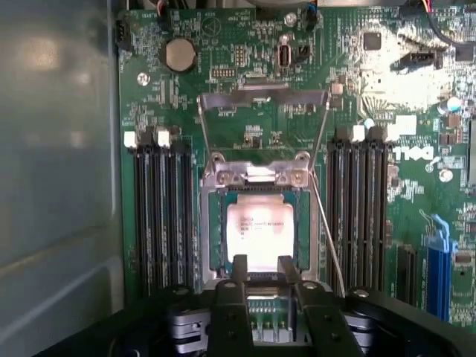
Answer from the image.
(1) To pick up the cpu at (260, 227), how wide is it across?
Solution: Approximately 0.043 meters
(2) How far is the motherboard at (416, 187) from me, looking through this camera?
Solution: Approximately 0.189 meters
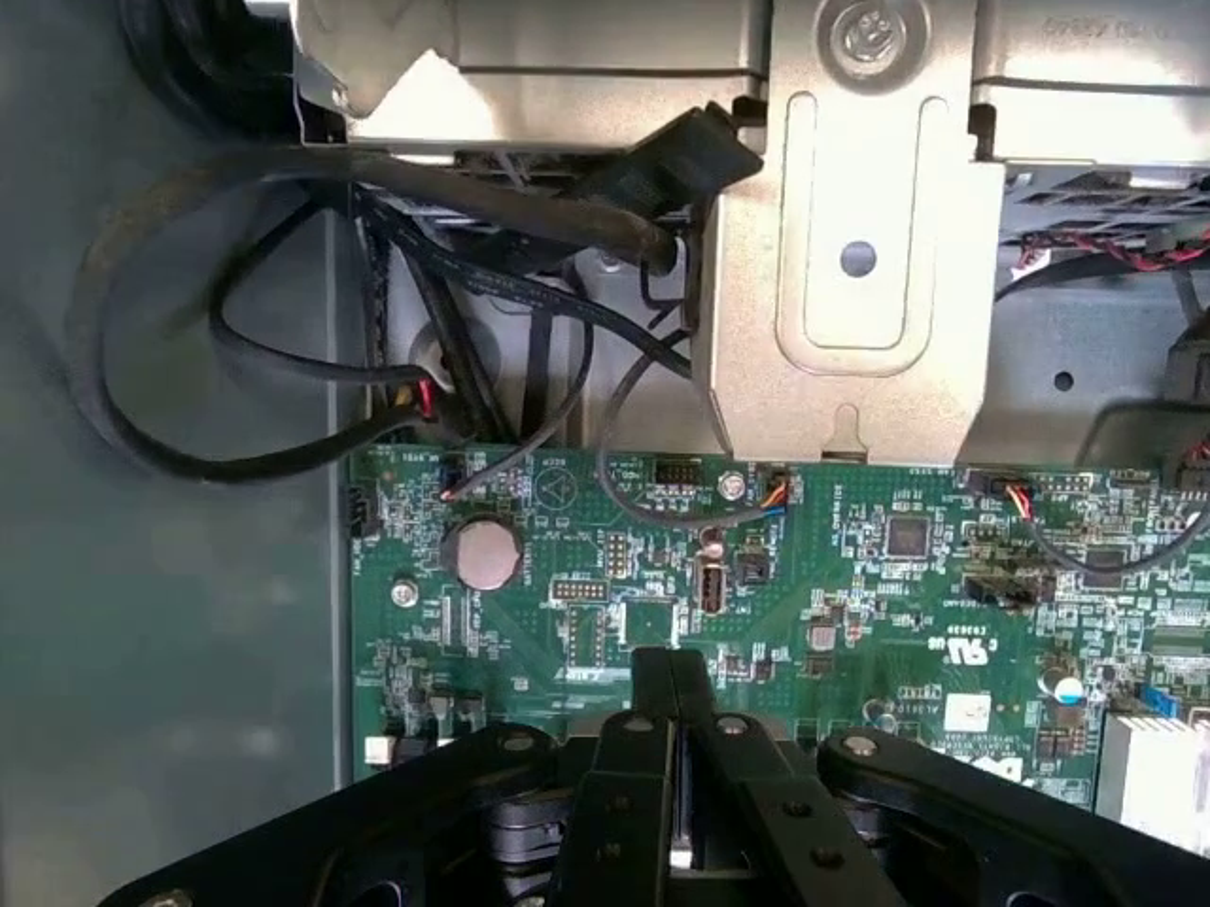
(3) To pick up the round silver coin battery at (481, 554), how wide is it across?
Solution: Approximately 0.023 meters
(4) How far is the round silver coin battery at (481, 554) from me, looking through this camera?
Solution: Approximately 0.212 meters
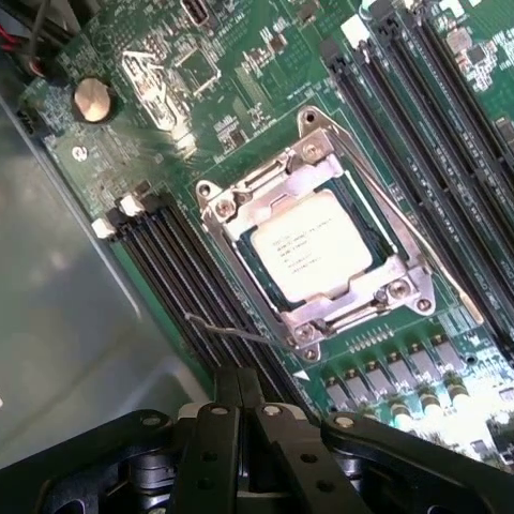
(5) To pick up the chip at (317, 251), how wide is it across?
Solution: Approximately 0.042 meters
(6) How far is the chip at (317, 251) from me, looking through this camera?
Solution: Approximately 0.183 meters
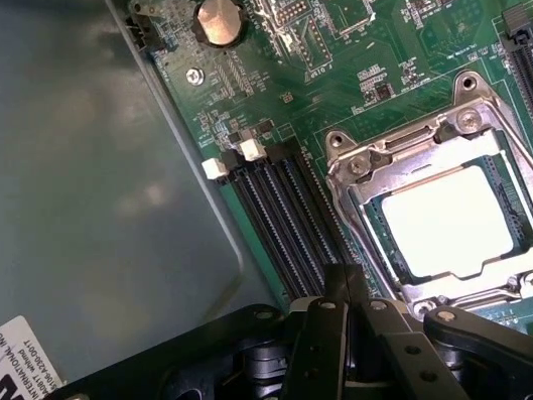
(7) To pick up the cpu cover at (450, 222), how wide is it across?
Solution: Approximately 0.043 meters
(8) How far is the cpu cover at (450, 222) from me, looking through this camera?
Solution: Approximately 0.156 meters
